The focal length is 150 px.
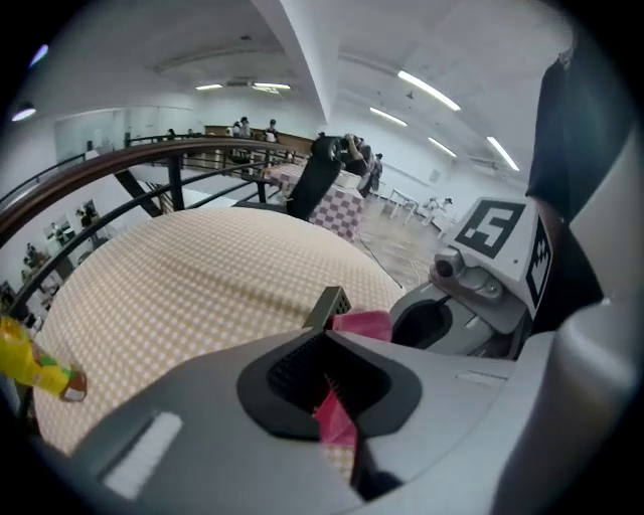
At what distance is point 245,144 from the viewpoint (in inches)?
41.77

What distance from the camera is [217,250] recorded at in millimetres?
353

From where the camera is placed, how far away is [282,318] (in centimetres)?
27.5

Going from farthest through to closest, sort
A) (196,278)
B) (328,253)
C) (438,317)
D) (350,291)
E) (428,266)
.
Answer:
(428,266), (328,253), (350,291), (196,278), (438,317)

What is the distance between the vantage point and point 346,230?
1561mm

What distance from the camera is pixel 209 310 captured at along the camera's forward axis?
23.7cm

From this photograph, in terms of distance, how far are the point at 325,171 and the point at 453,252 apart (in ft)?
2.750

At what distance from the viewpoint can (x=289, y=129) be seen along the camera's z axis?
4906 millimetres

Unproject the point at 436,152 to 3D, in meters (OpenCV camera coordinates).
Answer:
(4.567, -4.038, 4.520)

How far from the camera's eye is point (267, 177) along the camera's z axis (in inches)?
49.81

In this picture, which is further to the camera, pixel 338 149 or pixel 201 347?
pixel 338 149

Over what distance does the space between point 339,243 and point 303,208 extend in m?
0.503

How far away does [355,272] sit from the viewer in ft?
1.474

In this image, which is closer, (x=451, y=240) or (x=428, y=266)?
(x=451, y=240)

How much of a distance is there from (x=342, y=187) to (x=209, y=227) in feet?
4.699

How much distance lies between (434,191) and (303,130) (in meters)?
5.851

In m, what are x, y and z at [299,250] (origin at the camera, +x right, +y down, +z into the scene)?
(-0.067, -0.007, 0.451)

